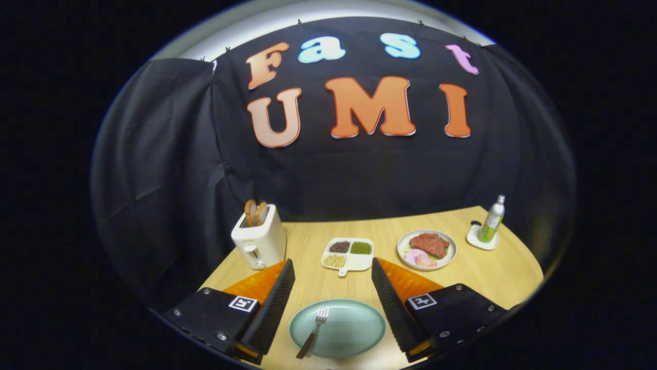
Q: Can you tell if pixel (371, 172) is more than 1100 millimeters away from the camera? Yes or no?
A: no
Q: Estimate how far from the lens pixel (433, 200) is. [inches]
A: 28.7 inches
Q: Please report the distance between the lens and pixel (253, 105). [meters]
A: 0.665 meters
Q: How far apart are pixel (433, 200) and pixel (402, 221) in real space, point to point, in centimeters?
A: 22.8 centimeters
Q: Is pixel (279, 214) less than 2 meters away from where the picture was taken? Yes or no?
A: yes
